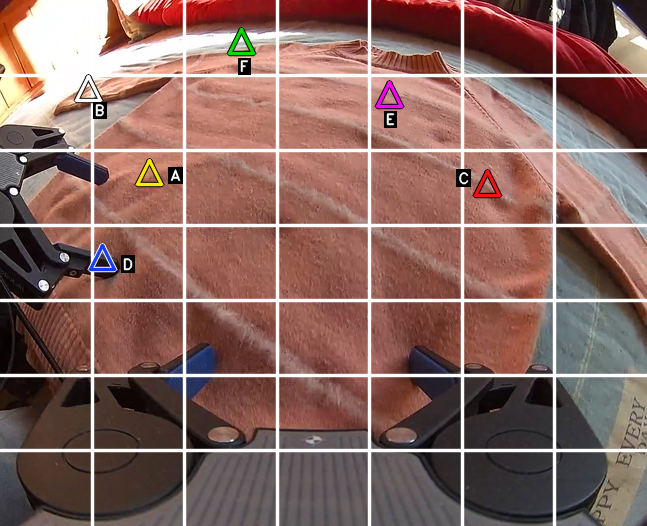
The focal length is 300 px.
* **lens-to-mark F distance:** 472 millimetres
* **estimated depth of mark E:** 261 millimetres
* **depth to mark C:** 195 millimetres
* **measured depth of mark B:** 420 millimetres
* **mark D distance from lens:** 164 millimetres
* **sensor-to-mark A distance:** 222 millimetres
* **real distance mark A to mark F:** 476 millimetres
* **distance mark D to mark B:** 594 millimetres
